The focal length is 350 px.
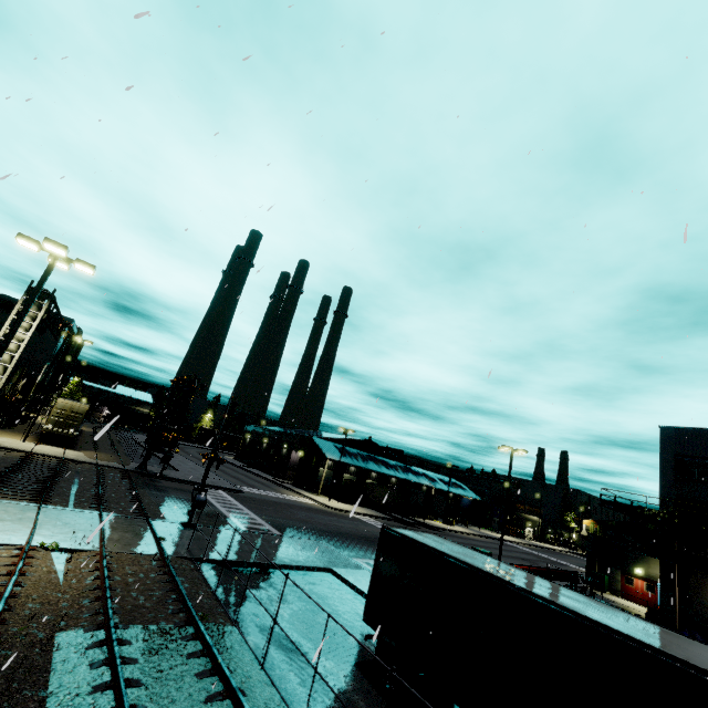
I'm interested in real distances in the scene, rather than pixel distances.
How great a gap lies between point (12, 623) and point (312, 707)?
694 cm

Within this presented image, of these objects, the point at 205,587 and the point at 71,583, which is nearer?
the point at 71,583

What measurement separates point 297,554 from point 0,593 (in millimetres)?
12764

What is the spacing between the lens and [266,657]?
9.43 meters

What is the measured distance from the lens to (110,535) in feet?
47.8

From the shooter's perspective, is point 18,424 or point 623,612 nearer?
point 623,612

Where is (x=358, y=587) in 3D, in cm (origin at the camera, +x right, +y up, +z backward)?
(23, -1086, -1644)

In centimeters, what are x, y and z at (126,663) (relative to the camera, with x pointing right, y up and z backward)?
(-485, -660, -755)

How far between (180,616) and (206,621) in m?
0.71

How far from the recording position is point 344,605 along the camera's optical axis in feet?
49.9

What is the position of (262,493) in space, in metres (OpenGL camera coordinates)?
(-10.32, -15.82, -40.03)

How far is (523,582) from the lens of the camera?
28.8 ft

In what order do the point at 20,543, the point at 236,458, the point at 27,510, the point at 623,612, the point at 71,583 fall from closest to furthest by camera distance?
the point at 623,612 → the point at 71,583 → the point at 20,543 → the point at 27,510 → the point at 236,458

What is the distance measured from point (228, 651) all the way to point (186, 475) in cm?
3155

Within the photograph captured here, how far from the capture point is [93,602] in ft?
31.3

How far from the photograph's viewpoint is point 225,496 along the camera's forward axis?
106 ft

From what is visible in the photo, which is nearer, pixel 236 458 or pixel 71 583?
pixel 71 583

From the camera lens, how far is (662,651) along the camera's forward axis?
19.6ft

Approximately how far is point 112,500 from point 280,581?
11639 millimetres

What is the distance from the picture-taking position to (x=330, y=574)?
18.8 metres

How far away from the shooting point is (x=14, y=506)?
49.3 feet

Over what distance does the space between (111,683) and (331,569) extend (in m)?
12.9

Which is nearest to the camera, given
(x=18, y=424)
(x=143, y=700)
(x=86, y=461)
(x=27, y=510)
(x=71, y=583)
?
(x=143, y=700)
